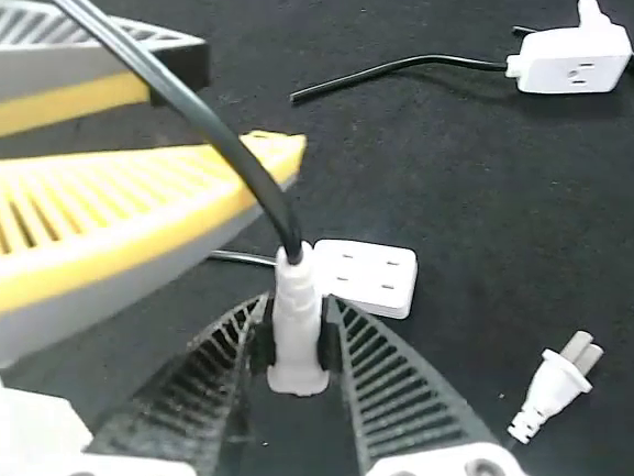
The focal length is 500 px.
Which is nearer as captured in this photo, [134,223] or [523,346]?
[134,223]

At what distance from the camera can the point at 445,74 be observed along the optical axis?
11.42 inches

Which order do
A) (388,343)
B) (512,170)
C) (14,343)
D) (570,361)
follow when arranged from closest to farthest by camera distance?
(14,343), (388,343), (570,361), (512,170)

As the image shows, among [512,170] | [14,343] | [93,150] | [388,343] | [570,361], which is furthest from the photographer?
[93,150]

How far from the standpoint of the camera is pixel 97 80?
0.113 m

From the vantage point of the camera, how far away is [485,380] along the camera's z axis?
222 millimetres

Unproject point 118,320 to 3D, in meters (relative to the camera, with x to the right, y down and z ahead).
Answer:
(-0.103, 0.043, 0.261)

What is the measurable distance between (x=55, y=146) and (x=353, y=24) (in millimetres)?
201

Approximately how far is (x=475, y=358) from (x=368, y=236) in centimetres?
7.8

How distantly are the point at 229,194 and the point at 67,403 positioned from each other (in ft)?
0.689

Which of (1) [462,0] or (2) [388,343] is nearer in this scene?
(2) [388,343]

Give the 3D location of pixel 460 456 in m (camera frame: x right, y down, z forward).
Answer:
(0.022, 0.034, 0.078)

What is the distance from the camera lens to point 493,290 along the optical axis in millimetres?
237

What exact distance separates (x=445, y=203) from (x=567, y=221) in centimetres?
5.8

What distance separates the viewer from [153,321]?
25.7cm

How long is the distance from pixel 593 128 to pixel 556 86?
3.0 cm

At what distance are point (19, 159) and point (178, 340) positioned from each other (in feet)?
0.549

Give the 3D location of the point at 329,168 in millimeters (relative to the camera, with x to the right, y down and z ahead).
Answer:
(7, -38, 277)

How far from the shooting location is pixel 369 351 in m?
0.106

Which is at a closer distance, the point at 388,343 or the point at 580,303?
the point at 388,343

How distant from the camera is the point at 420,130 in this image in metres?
0.278

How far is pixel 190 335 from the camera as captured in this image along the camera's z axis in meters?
0.251

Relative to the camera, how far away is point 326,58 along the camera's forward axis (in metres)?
0.307
